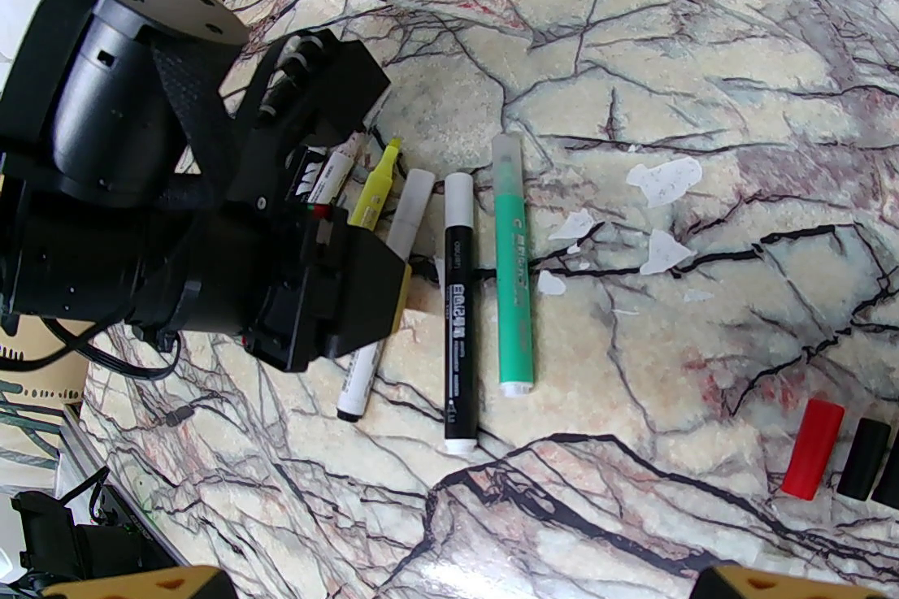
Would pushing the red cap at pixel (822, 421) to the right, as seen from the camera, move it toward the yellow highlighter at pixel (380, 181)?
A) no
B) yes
A
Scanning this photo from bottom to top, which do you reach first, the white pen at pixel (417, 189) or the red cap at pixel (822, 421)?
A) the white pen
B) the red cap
B
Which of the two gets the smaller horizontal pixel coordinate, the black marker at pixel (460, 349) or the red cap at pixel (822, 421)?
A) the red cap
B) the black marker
B
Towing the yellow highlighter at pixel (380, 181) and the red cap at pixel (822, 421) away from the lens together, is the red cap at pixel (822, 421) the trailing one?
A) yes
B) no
A
